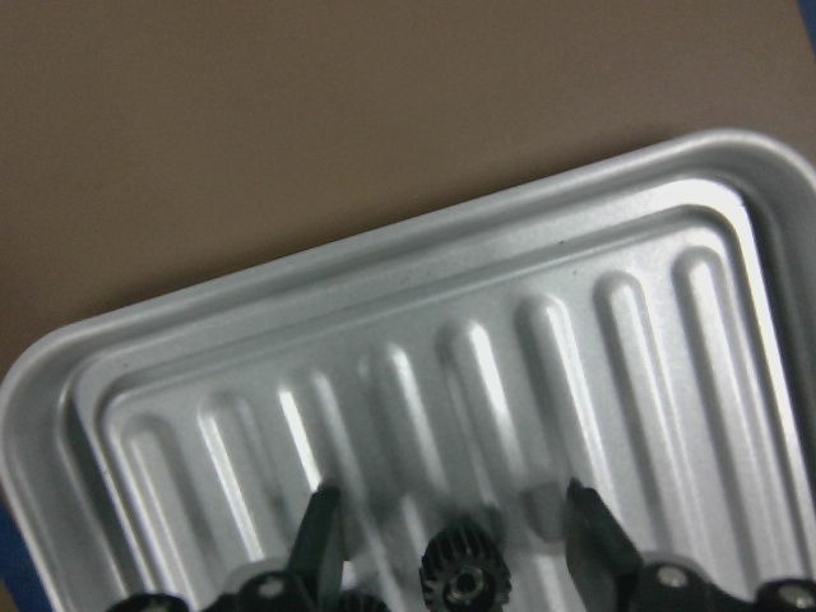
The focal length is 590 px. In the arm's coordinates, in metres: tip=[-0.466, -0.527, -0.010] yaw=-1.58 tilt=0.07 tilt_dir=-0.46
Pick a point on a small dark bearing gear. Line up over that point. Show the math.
Small dark bearing gear: at (466, 578)
Where the gripper would land: (454, 519)
Error right in the image ≈ 0.001 m
Error up in the image ≈ -0.009 m
Image right, in the arm's axes = (cos(yaw), sin(yaw)) = (cos(-1.58), sin(-1.58)) = (-0.009, -1.000)
Image up, in the arm's axes = (-sin(yaw), cos(yaw)) = (1.000, -0.009)
Move = error right · image right + error up · image up = 0.001 · (-0.009, -1.000) + (-0.009) · (1.000, -0.009) = (-0.009, -0.001) m
Target = tip + move = (-0.466, -0.527) + (-0.009, -0.001) = (-0.475, -0.528) m
Length of the move = √((-0.009)² + (-0.001)²) = 0.009 m
Already lined up (within 0.02 m)? 0.009 < 0.02, so yes
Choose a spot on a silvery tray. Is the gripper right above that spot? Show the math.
Silvery tray: at (384, 282)
Where the gripper would land: (454, 519)
Error right in the image ≈ -0.018 m
Error up in the image ≈ 0.065 m
Image right, in the arm's axes = (cos(yaw), sin(yaw)) = (cos(-1.58), sin(-1.58)) = (-0.009, -1.000)
Image up, in the arm's axes = (-sin(yaw), cos(yaw)) = (1.000, -0.009)
Move = error right · image right + error up · image up = -0.018 · (-0.009, -1.000) + 0.065 · (1.000, -0.009) = (0.065, 0.017) m
Target = tip + move = (-0.466, -0.527) + (0.065, 0.017) = (-0.401, -0.510) m
Length of the move = √(0.065² + 0.017²) = 0.067 m
Lined up (within 0.02 m)? 0.067 ≥ 0.02, so no
